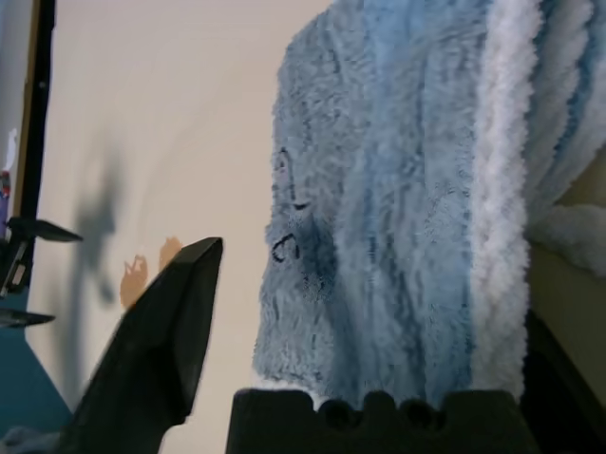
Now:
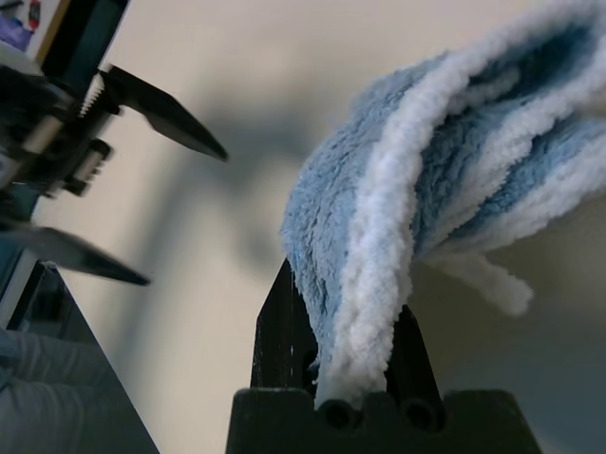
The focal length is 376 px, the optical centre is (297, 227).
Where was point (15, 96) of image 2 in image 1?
out of view
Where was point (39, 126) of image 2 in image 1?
out of view
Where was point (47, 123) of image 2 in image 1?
out of view
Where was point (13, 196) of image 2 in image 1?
out of view
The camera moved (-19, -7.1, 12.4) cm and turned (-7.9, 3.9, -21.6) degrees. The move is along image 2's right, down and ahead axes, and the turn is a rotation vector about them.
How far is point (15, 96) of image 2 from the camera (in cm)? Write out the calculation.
In image 1: out of view, so can't triangulate
Estimated depth ~ 16.8 cm
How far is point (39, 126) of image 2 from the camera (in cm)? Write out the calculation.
In image 1: out of view, so can't triangulate
Estimated depth ~ 17.5 cm
